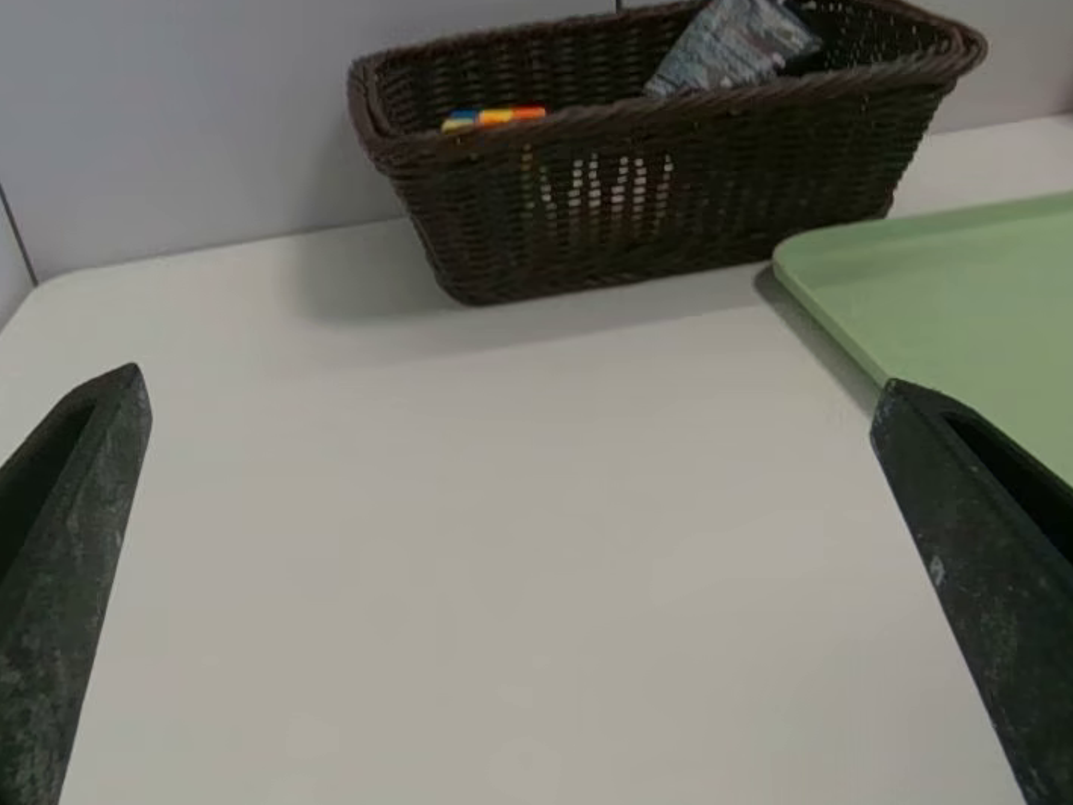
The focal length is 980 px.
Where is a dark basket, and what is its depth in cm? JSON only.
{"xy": [634, 188], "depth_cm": 46.1}
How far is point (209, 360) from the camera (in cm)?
50.5
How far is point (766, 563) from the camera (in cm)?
31.0
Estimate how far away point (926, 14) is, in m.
0.483
